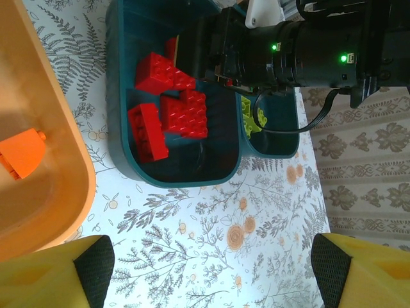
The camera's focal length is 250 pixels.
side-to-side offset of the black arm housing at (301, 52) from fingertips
0.072 meters to the right
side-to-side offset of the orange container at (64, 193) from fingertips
0.128 meters to the left
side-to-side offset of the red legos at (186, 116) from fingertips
0.030 meters to the left
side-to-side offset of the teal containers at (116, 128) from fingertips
0.088 meters to the left
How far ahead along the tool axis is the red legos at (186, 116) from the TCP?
0.248 meters
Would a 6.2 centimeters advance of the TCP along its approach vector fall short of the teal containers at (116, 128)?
yes
